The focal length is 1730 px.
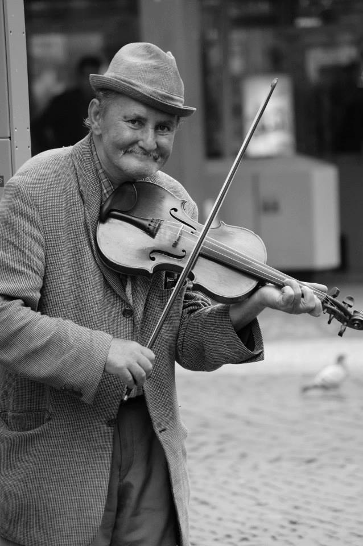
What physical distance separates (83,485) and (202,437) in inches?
236

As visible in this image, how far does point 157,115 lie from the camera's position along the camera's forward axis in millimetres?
4474

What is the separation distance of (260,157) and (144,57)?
1612 centimetres

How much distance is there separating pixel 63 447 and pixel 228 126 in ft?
53.4

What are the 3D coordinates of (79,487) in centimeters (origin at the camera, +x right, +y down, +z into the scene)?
(-26, 55, 448)

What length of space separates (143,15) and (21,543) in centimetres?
1268

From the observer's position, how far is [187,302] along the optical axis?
16.2ft

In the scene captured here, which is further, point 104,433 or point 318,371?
point 318,371

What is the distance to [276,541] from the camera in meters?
7.58

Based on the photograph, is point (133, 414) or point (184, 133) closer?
point (133, 414)

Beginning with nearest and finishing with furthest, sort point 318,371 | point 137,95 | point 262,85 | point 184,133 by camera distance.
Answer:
point 137,95 → point 318,371 → point 184,133 → point 262,85

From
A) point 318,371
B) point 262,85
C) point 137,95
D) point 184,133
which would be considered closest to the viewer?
point 137,95

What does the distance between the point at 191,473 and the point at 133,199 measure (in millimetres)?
4890

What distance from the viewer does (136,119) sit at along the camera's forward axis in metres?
4.46

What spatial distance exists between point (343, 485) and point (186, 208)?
4.37 m

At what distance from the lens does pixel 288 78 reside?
21.9 meters

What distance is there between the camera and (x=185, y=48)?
17367mm

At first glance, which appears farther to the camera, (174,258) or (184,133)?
(184,133)

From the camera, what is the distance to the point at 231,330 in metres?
4.63

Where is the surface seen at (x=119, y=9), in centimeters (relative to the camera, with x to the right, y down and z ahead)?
(-70, -300, 1973)

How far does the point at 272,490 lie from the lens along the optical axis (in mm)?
8788

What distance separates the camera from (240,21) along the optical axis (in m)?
21.5

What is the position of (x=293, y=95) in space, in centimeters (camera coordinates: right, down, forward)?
(149, -236, 2300)
